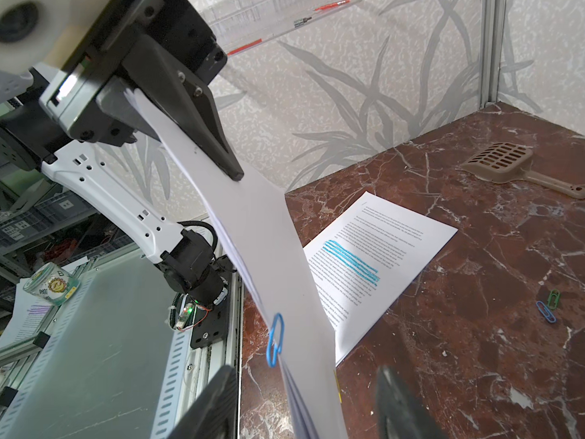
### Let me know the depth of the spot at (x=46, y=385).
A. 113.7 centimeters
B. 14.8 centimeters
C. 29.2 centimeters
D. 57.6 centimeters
D. 57.6 centimeters

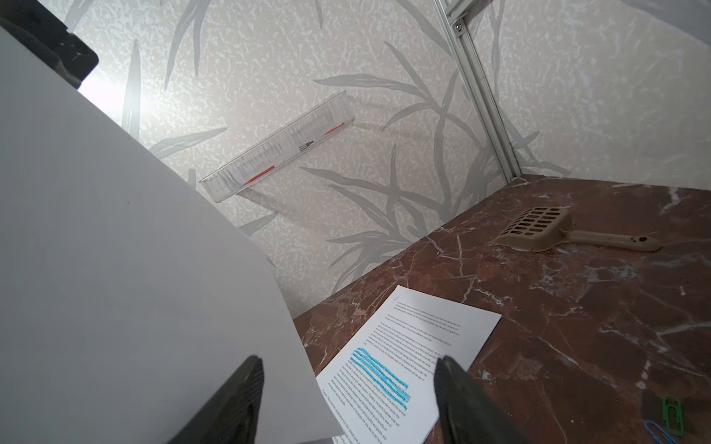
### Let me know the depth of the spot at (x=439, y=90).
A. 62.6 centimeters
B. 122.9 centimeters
A. 62.6 centimeters

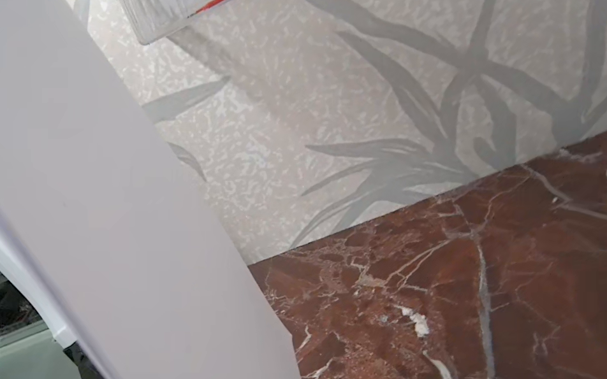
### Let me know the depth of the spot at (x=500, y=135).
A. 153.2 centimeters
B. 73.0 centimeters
B. 73.0 centimeters

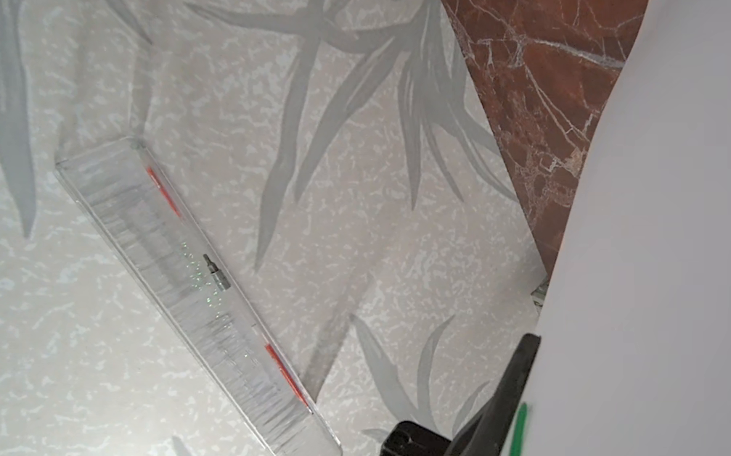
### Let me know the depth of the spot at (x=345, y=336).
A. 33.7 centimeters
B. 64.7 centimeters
B. 64.7 centimeters

